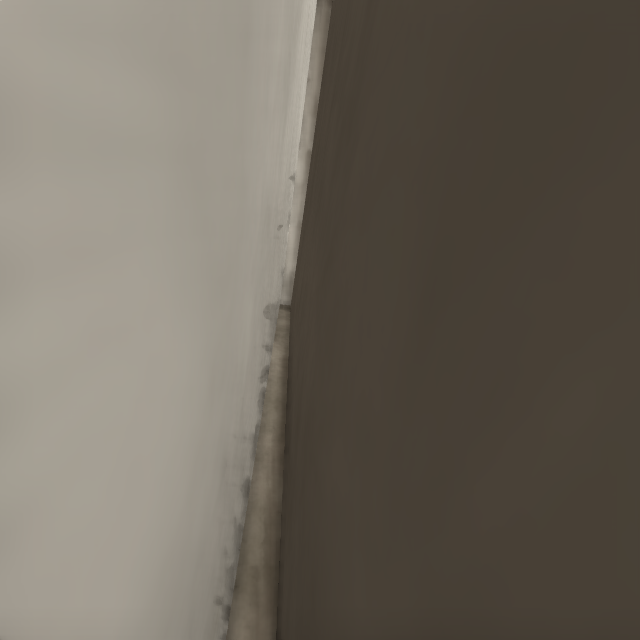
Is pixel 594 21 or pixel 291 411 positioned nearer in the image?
pixel 594 21

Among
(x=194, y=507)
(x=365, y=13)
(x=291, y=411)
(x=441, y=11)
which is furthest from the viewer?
(x=291, y=411)

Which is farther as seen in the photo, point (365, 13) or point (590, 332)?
point (365, 13)

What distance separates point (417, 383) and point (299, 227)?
3.039 metres

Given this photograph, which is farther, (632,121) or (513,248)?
(513,248)

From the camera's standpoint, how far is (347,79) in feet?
2.416

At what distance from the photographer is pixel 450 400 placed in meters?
0.148

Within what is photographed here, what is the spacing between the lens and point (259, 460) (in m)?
1.255

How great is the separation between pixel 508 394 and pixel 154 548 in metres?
0.152

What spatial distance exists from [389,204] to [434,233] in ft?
0.371

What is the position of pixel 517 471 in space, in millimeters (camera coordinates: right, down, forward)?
(73, 56, 104)

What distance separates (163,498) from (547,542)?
0.137 meters

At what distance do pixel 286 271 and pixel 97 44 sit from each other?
10.486 feet

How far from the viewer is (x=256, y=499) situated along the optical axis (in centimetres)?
108.8

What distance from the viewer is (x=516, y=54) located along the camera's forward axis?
132mm

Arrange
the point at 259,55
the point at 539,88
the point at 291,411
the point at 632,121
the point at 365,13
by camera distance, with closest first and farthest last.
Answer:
the point at 632,121 < the point at 539,88 < the point at 259,55 < the point at 365,13 < the point at 291,411

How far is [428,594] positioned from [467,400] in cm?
10.5

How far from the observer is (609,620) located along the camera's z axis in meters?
0.072

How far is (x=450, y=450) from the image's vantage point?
143 millimetres

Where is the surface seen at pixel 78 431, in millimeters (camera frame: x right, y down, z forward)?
(-49, 22, 57)

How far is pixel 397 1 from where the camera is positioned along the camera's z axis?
1.144ft

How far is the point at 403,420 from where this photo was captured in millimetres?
196

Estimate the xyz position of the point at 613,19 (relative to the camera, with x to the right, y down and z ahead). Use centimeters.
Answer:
(9.4, -9.6, 9.0)
